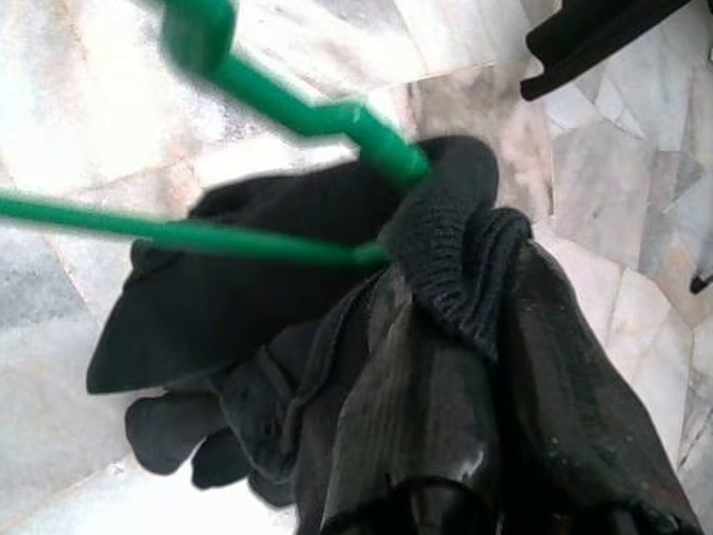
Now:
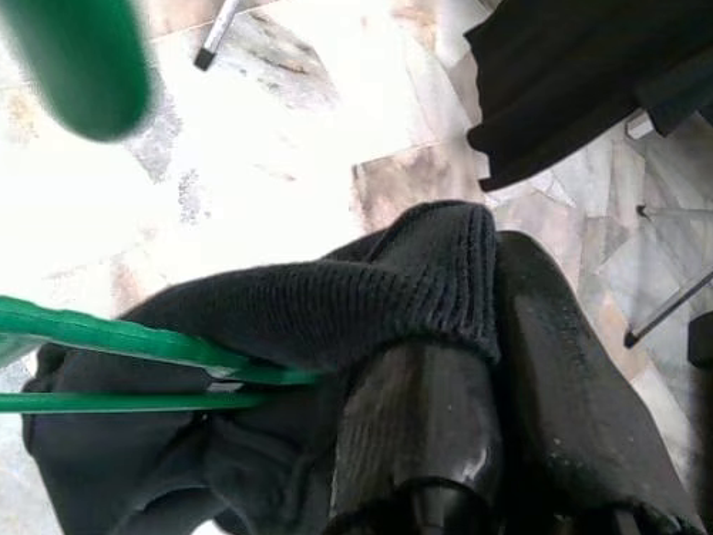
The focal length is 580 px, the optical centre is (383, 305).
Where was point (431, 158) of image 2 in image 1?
[492, 79]
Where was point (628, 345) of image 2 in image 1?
[694, 290]
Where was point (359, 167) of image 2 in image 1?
[414, 85]
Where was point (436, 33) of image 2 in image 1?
out of view
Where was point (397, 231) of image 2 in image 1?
on the gripper
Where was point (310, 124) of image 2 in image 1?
[364, 36]
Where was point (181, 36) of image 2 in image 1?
out of view
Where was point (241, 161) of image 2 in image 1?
[289, 74]
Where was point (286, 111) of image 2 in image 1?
[338, 21]
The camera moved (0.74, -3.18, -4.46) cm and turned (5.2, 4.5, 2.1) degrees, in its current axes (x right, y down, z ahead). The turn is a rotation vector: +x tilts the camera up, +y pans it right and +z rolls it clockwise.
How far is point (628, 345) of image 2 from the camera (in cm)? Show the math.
Same point in image 1: (694, 290)
Lens distortion: small
Without the rotation = (694, 290) rotated by (-5.2, -4.5, -2.1) degrees = (638, 332)
Shift in y = 332 - 345 = -13 px
Pixels from centre = 332 - 305 = 27 px
Depth = (focal length * move down - pixels from centre * move ahead) / shift = (580 * (-3.18) - 27 * (-4.46)) / (-13) = (-1844.4 - (-120.42)) / (-13) = -1723.98 / (-13) = 132.6 cm
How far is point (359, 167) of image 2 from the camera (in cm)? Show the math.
Same point in image 1: (414, 85)
Lens distortion: small
Without the rotation = (414, 85) rotated by (-5.2, -4.5, -2.1) degrees = (361, 143)
Shift in y = 143 - 167 = -24 px
Pixels from centre = 143 - 305 = -162 px
Depth = (focal length * move down - pixels from centre * move ahead) / shift = (580 * (-3.18) - (-162) * (-4.46)) / (-24) = (-1844.4 - 722.52) / (-24) = -2566.92 / (-24) = 107.0 cm
